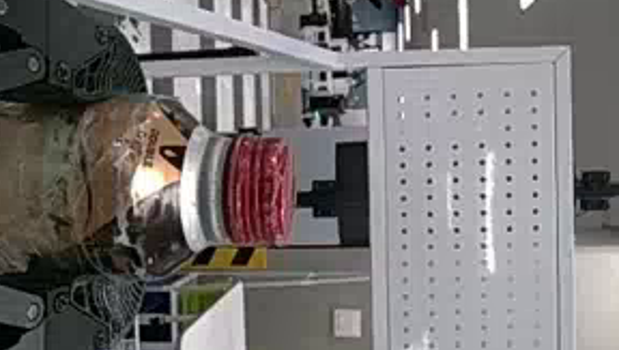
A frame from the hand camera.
What is the true 3D distance from the spot at (312, 101) to the spot at (600, 348), in m? Leave out the unit.
Answer: 7.33
Farther one, the spot at (224, 318) or the spot at (304, 138)?
Answer: spot at (304, 138)
Is the spot at (570, 215) located more distant from the camera compared to the spot at (312, 101)? Yes or no?
Answer: No
